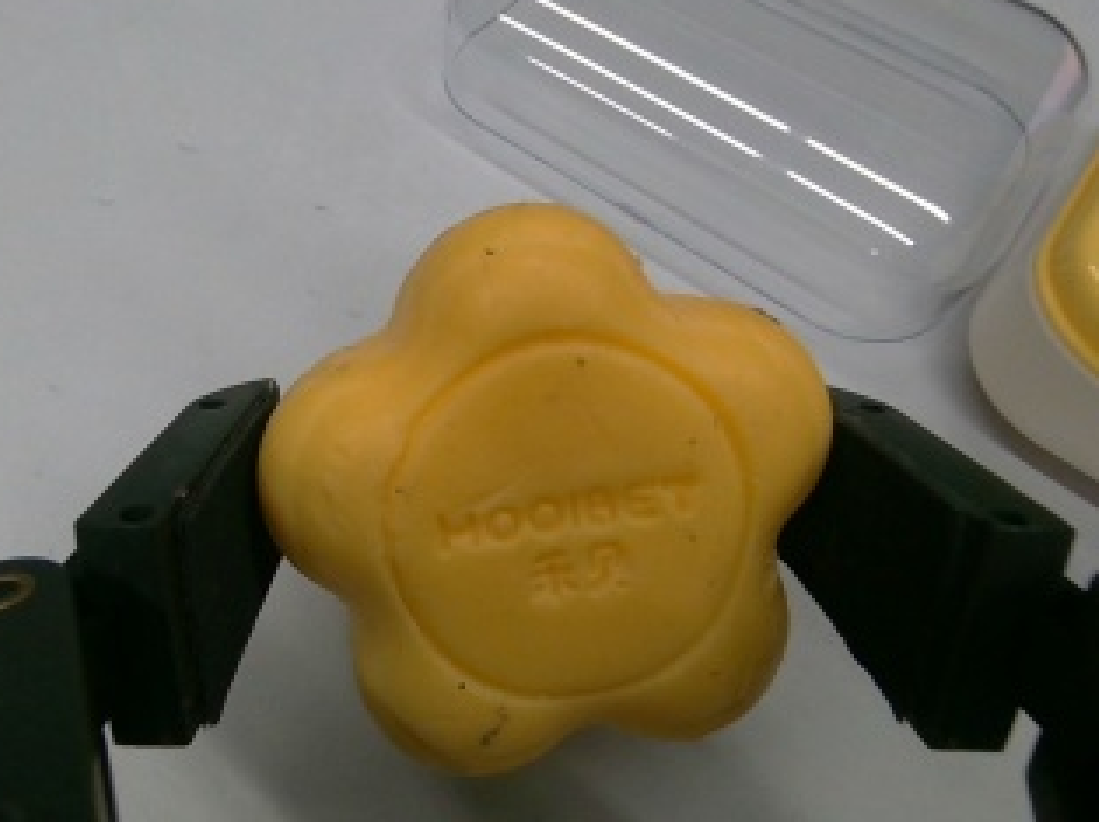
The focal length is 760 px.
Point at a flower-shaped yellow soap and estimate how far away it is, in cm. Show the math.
Pixel: (540, 463)
Edges: (369, 703), (750, 312)
Size in the image = √((750 − 369)² + (703 − 312)²) = 546 px
Physical size ≈ 5.5 cm
Distance from the camera = focal length × physical size ÷ size in the image = 760 × 5.5 ÷ 546 = 7.7 cm
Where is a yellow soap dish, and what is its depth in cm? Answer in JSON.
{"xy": [1090, 320], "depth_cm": 11.9}
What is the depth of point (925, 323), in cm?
15.8
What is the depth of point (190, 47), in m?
0.19
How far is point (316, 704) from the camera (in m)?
0.12
